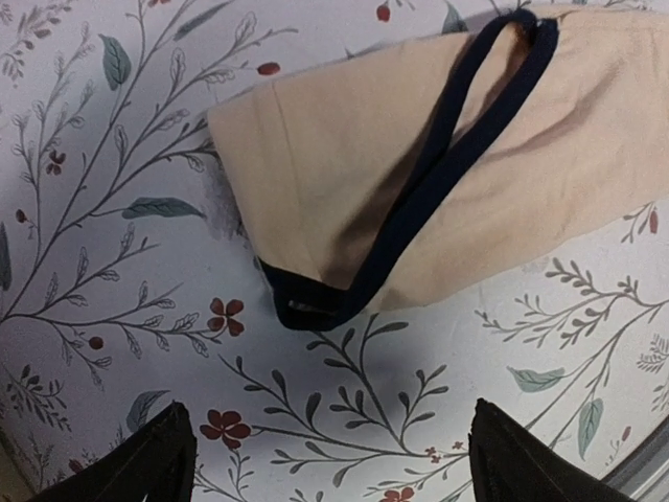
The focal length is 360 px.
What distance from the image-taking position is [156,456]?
0.07 m

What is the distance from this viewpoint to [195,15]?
11.8cm

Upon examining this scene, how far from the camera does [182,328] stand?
12.1 cm

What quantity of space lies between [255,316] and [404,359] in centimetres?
5.4

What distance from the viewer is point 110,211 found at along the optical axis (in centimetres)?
12.1

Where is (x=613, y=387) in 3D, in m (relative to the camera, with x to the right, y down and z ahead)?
(0.128, 0.064, 0.118)

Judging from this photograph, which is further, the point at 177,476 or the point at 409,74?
the point at 409,74

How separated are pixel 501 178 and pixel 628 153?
0.203 feet

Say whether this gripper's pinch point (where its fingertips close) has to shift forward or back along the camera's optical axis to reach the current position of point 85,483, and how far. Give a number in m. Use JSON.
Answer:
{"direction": "back", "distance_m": 0.045}

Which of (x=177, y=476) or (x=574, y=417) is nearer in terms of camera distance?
(x=177, y=476)

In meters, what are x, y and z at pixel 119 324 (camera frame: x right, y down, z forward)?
(-0.084, 0.031, 0.122)

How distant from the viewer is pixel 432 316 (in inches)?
4.68

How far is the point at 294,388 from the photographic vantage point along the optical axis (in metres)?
0.12

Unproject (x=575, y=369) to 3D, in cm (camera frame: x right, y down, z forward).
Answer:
(10.1, 5.1, 11.8)

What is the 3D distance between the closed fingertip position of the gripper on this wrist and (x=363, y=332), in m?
0.04

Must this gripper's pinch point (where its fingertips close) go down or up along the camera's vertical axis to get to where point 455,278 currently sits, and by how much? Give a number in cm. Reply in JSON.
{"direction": "up", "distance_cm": 4.1}

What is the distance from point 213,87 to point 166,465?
0.409ft

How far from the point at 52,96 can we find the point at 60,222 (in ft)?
0.20

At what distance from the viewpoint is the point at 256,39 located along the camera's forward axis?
11.7cm

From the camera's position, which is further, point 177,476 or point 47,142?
point 47,142

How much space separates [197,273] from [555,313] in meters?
0.14

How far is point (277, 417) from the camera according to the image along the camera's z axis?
0.12m

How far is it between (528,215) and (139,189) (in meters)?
0.14

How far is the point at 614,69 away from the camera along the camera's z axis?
98 millimetres

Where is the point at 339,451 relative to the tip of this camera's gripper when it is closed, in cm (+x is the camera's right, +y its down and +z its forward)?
(0.3, 2.7, 2.7)
